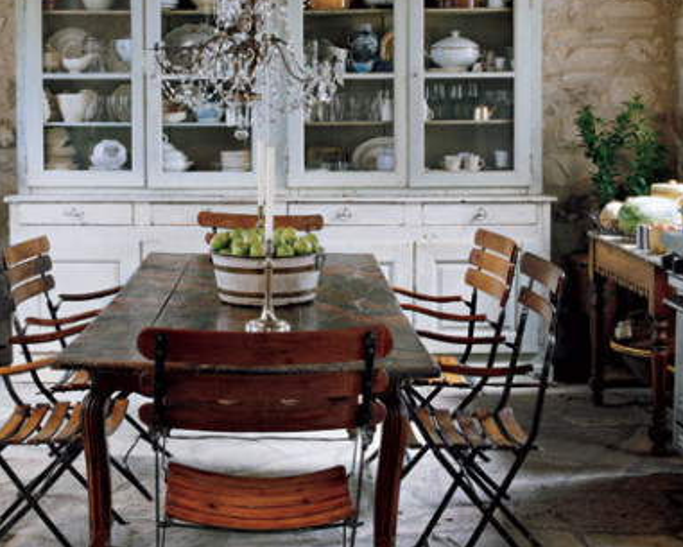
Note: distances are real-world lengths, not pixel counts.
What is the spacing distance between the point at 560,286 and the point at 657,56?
3.59 metres

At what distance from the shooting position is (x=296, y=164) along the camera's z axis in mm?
6289

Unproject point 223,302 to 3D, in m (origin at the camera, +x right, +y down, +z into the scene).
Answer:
(-0.43, 0.10, 4.02)

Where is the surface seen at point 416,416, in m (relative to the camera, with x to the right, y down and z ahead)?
(0.25, 0.48, 3.75)

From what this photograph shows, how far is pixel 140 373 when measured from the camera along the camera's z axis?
10.5 ft

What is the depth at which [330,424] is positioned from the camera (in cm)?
293

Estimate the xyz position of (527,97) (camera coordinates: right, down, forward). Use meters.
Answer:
(1.05, -0.99, 6.31)

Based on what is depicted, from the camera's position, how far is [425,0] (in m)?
6.28

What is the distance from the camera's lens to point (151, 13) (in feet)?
20.2

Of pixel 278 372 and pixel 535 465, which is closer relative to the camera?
pixel 278 372

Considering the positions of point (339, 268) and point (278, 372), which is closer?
point (278, 372)

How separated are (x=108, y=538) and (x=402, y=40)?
12.3 ft

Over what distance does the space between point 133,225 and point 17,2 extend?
143cm

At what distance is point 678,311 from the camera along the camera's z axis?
4.61 meters

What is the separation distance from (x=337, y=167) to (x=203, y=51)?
1.34 m

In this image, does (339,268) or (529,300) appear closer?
(529,300)

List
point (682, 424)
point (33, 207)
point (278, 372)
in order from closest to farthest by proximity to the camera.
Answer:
1. point (278, 372)
2. point (682, 424)
3. point (33, 207)

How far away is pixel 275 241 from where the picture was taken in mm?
4035

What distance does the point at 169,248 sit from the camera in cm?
616

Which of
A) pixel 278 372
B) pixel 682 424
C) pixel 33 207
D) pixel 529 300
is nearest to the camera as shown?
pixel 278 372

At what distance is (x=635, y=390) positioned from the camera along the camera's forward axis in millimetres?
6298

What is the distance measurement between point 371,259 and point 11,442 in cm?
201

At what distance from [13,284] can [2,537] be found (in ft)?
3.05
